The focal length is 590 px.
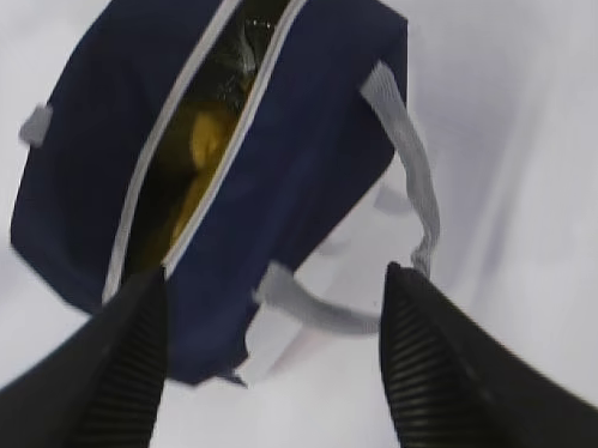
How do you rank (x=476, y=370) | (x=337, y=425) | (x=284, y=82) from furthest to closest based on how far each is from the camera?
(x=337, y=425) > (x=284, y=82) > (x=476, y=370)

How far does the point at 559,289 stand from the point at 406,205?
0.425ft

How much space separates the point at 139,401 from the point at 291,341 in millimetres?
369

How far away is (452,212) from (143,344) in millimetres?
412

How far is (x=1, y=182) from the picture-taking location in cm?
51.8

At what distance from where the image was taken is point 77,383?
78 millimetres

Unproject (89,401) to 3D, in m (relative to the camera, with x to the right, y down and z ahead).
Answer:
(-0.027, 0.022, 0.076)

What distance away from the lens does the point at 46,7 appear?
0.559 metres

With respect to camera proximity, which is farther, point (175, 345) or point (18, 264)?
point (18, 264)

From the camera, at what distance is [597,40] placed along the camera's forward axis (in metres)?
0.511

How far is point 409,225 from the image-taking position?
0.483 metres

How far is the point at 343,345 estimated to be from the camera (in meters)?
0.464

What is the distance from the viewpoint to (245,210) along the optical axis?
234mm

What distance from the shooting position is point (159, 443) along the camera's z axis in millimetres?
455

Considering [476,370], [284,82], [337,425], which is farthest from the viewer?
[337,425]

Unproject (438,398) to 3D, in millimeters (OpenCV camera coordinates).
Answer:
(20, 26, 90)

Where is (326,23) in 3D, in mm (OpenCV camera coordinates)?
(12, -84, 241)

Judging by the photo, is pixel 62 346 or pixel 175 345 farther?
pixel 175 345

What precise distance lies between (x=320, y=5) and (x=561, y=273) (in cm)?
32.3

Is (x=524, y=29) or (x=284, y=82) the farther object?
(x=524, y=29)

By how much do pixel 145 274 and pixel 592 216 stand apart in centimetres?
44.7

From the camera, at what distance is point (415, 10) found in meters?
0.530

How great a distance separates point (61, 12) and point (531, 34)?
1.439 feet
